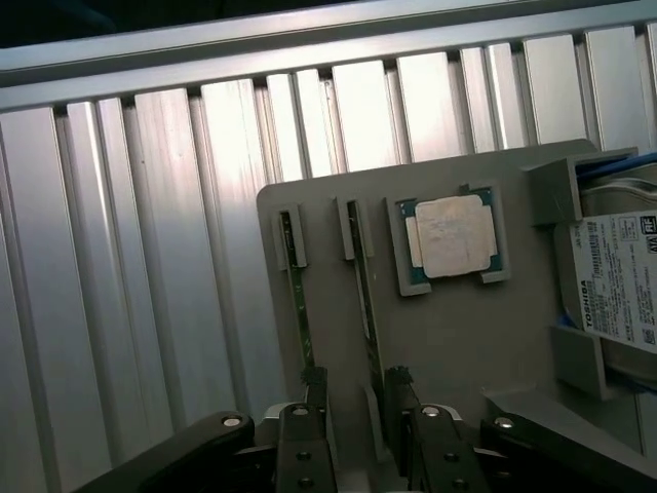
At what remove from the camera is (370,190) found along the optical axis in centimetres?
23.7

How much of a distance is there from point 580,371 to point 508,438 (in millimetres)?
159

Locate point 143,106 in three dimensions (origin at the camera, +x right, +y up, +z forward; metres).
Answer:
(-0.111, 0.088, 0.242)

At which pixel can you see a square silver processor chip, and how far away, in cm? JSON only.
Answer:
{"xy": [450, 235], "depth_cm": 22.5}

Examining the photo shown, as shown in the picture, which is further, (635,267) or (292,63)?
(292,63)

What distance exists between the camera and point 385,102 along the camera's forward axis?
0.246 m

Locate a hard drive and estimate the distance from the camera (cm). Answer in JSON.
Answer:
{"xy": [616, 277], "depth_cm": 18.8}

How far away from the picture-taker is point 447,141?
0.808 ft

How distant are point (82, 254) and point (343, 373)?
0.171 meters

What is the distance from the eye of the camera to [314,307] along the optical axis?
236 millimetres

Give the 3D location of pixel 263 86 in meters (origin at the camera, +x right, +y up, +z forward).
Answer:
(-0.040, 0.102, 0.250)

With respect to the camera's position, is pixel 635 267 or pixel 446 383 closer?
pixel 635 267

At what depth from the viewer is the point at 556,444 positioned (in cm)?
8.8

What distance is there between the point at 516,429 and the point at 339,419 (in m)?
0.157

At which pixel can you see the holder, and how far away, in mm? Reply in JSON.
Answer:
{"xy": [462, 339], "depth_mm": 239}

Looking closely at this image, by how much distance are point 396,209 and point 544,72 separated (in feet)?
0.433

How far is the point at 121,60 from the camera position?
240 millimetres

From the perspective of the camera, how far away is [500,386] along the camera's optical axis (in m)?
0.240

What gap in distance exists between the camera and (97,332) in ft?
0.789

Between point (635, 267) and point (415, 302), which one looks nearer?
point (635, 267)
